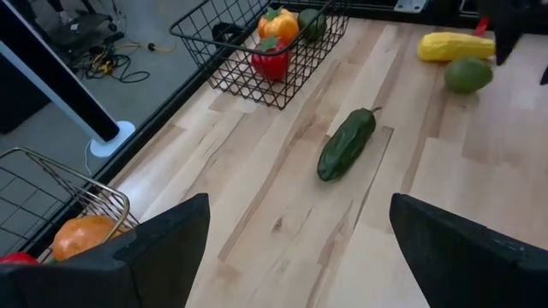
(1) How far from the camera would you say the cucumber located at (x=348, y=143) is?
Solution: 35.7 centimetres
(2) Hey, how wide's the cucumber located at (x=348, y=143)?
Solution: 4.4 centimetres
